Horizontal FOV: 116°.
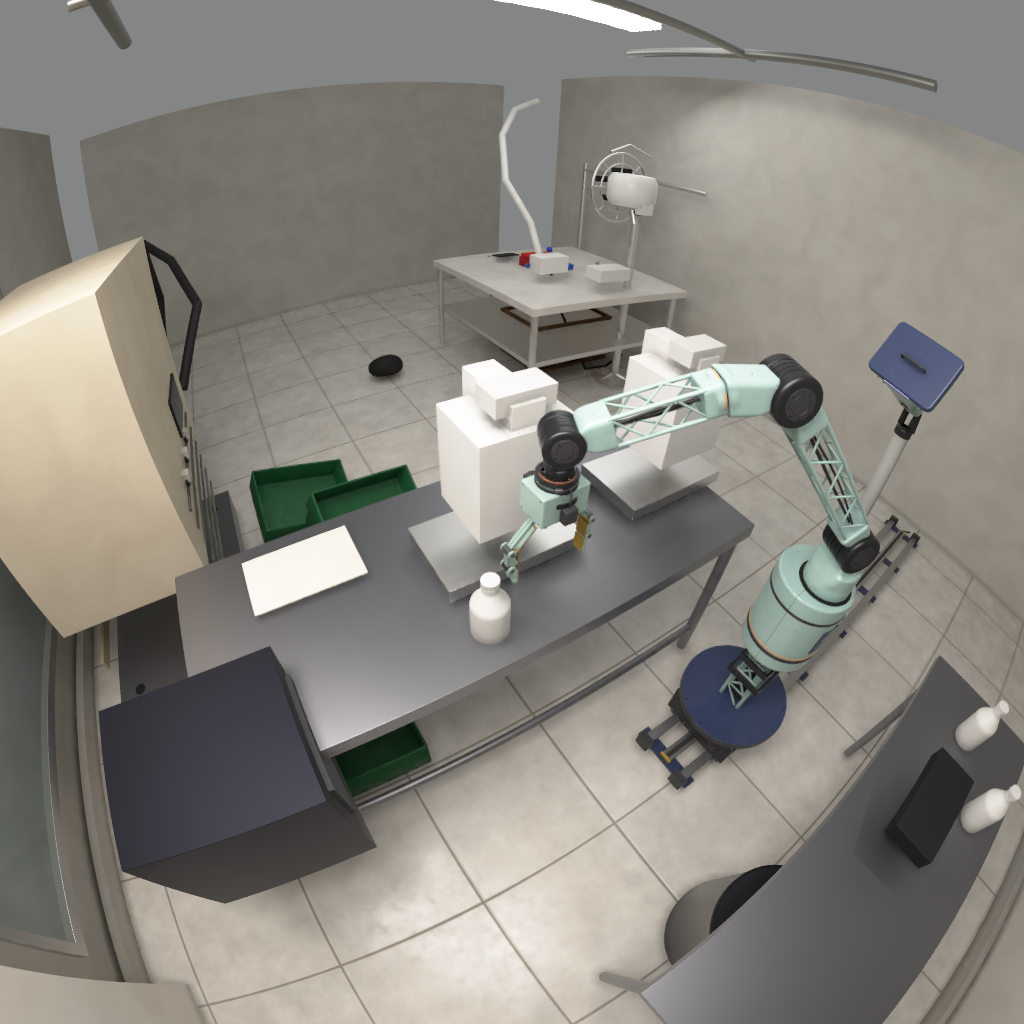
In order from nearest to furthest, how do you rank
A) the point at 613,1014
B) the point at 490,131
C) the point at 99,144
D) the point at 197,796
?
1. the point at 197,796
2. the point at 613,1014
3. the point at 99,144
4. the point at 490,131

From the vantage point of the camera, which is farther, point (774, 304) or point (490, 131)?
point (490, 131)

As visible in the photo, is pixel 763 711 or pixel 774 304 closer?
pixel 763 711

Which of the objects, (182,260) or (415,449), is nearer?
(415,449)

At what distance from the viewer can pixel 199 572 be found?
1479 mm

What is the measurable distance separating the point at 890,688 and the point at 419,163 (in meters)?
7.21

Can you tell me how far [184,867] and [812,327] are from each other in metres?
4.71

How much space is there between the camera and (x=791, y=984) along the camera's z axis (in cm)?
69.1

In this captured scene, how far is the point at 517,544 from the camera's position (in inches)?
40.85

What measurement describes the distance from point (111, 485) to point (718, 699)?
7.679 ft

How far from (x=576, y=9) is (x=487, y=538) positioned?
276.3cm

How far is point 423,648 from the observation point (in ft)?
4.38

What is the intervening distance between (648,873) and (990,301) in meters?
3.83

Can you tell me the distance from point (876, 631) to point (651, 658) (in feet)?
4.87

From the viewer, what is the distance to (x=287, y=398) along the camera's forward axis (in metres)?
4.04

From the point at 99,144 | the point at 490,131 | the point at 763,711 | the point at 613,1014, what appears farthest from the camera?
the point at 490,131

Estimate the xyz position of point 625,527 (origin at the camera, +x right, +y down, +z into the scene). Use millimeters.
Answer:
(395, 54, 1726)

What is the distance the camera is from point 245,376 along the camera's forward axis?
172.92 inches

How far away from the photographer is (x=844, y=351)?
321.2 centimetres

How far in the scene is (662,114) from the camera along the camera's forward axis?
360.3 centimetres

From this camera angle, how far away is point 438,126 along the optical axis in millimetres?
5176

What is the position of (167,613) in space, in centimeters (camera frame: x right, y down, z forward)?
(-174.9, 51.5, 211.3)

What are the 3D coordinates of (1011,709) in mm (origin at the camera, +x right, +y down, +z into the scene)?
(3112, 1230, 1855)
